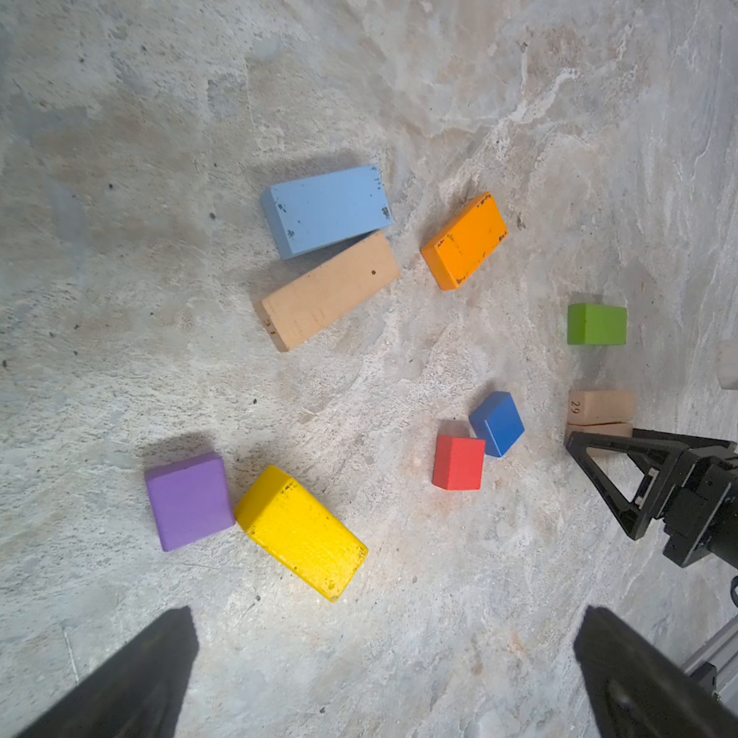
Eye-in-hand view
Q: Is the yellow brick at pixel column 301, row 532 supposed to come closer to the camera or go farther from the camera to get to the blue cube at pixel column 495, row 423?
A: farther
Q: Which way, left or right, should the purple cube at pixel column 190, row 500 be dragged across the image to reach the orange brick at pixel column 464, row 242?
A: right
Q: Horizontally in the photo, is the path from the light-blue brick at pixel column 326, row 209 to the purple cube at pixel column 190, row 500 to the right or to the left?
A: left
